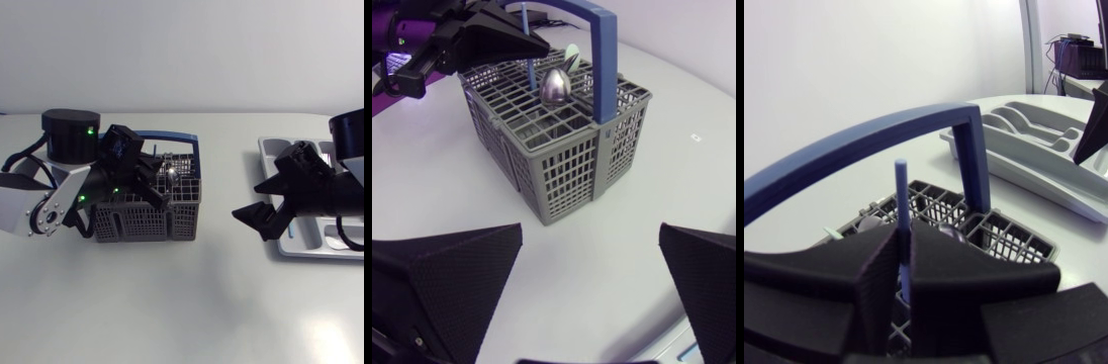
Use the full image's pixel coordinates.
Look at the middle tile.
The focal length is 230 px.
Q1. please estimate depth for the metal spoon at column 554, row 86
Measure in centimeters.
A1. 18.8 centimeters

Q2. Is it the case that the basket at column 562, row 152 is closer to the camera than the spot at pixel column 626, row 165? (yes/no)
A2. yes

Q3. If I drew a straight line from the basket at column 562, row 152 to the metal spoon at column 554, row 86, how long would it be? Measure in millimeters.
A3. 60 millimeters

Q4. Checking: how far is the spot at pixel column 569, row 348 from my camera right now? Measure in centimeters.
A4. 17.4 centimeters

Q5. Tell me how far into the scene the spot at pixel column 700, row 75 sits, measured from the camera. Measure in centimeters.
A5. 49.0 centimeters

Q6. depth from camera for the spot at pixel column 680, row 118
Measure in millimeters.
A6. 371 millimeters

